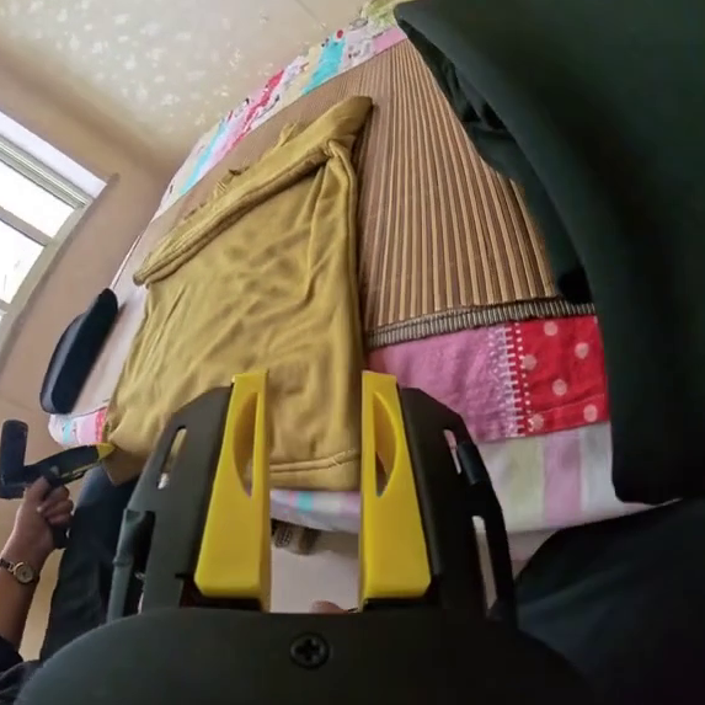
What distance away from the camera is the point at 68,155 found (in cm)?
142.1

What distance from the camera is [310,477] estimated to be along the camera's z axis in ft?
0.726

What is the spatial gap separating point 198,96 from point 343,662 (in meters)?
2.208

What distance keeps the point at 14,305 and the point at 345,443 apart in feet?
6.478

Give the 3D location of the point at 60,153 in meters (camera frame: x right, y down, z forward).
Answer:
(-1.656, -1.251, 1.387)

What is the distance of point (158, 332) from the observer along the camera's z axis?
48.8 cm

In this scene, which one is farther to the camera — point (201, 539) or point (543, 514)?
point (543, 514)

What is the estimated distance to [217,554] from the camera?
5.8 cm

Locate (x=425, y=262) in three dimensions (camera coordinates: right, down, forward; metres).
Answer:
(0.054, -0.066, 0.249)

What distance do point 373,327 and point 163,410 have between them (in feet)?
0.901

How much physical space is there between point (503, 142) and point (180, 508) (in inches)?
8.92

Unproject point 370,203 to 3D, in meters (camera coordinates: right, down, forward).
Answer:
(0.021, -0.151, 0.338)

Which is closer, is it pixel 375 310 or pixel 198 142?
pixel 375 310

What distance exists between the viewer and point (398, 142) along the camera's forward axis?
0.379m

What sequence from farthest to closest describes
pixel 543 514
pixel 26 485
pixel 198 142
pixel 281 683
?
pixel 198 142 → pixel 26 485 → pixel 543 514 → pixel 281 683

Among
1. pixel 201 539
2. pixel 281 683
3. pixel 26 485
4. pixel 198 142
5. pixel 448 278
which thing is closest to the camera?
pixel 281 683

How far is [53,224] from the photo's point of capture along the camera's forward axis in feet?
4.916

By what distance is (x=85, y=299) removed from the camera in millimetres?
1434

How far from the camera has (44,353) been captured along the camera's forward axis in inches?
48.60

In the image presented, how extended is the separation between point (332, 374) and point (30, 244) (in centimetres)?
220.8

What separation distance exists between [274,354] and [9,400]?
5.553 ft

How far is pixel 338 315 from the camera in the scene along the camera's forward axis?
0.813 ft

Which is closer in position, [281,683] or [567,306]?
[281,683]
